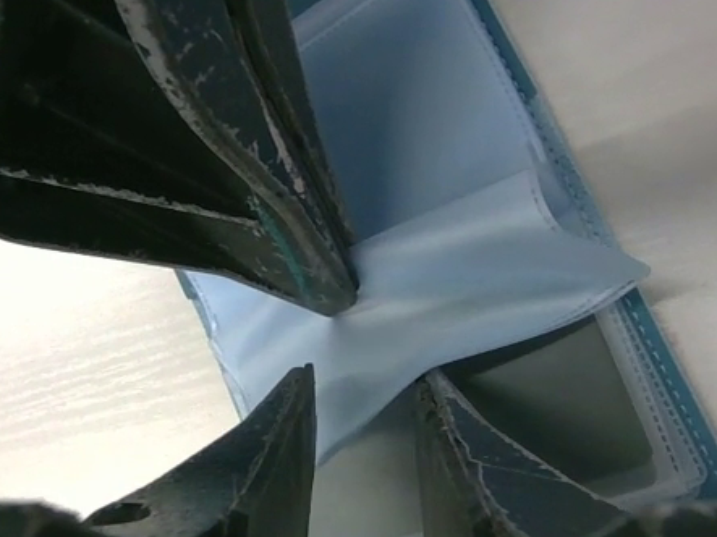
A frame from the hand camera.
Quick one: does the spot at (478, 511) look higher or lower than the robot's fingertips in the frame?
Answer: lower
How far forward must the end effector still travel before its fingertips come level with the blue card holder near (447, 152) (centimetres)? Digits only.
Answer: 4.7
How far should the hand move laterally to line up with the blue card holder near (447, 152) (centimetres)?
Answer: right 1.9
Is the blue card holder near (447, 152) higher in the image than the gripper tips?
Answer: yes
